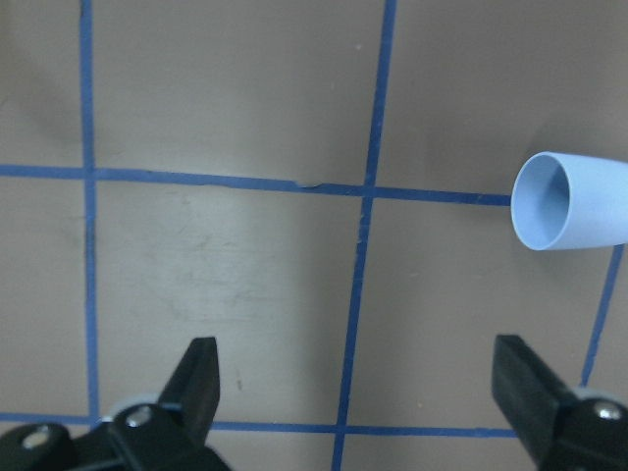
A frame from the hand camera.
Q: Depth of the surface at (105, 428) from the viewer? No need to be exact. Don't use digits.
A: Ten centimetres
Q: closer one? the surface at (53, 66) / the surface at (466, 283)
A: The surface at (53, 66)
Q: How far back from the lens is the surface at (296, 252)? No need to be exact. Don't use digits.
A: Forty-one centimetres
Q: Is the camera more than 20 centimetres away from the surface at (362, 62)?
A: Yep
